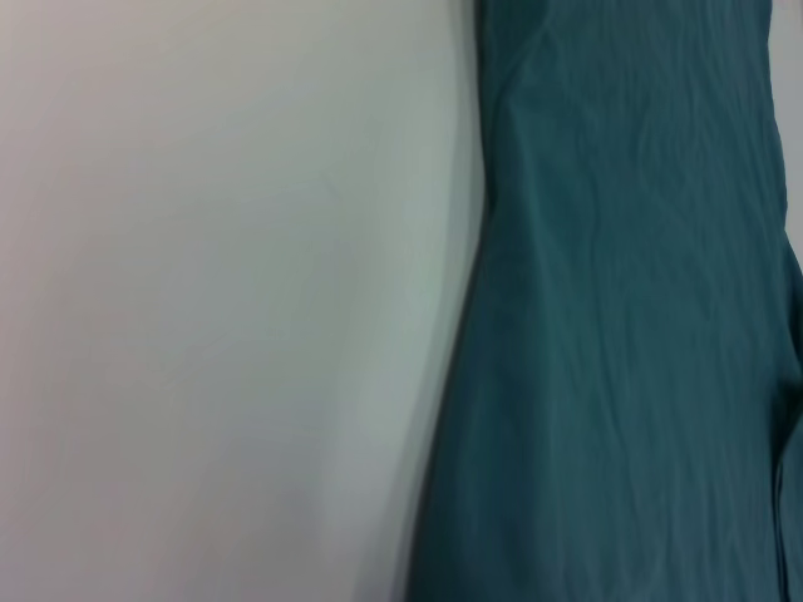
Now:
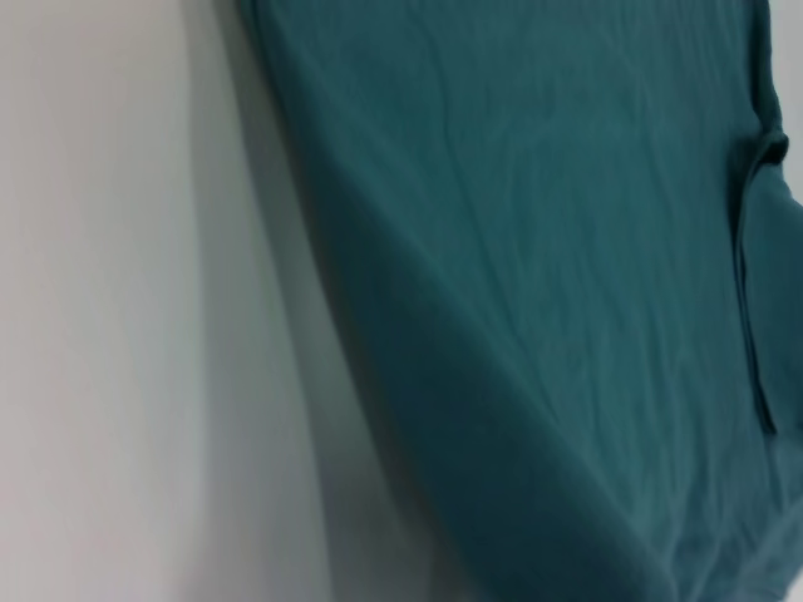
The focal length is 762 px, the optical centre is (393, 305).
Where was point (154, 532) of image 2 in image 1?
out of view
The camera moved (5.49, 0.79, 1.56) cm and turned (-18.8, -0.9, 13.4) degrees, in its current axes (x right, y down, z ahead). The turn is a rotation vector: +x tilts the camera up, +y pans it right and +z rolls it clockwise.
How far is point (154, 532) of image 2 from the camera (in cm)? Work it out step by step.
Same point in image 1: out of view, so can't triangulate
Depth ≈ 17.2 cm
